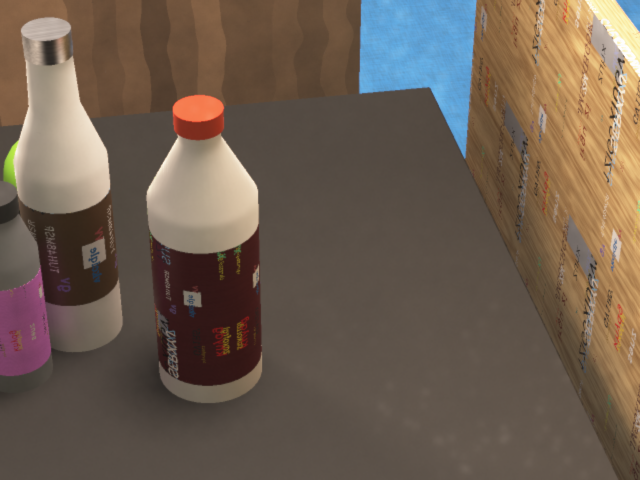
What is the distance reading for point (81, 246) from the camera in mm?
995

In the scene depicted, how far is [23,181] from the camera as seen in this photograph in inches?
38.27

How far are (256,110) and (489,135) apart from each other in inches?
7.88

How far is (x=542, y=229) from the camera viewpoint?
3.900ft

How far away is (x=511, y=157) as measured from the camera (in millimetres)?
1252

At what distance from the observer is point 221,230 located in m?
0.92

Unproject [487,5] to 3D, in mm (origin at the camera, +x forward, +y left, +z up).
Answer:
(1275, -139, 195)

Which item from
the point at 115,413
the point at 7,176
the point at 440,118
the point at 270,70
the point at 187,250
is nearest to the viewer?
the point at 187,250

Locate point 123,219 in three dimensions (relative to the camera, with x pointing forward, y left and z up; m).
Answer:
(1.171, 0.150, 0.016)

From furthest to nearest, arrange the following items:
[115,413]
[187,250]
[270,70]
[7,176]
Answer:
[270,70] > [7,176] > [115,413] > [187,250]

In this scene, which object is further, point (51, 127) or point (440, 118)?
point (440, 118)

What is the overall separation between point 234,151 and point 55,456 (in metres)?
0.37

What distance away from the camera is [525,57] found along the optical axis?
1185 mm

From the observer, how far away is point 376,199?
119.4 centimetres

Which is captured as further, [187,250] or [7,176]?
[7,176]

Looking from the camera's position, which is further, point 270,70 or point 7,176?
point 270,70

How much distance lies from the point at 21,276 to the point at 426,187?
0.37 m

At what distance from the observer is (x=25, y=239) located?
0.96m

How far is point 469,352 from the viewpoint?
3.429ft

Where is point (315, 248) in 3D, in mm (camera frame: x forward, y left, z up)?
(1142, 3, -6)

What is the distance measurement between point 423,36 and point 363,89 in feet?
0.89

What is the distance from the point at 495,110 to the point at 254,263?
0.39m

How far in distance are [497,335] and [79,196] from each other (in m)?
0.30
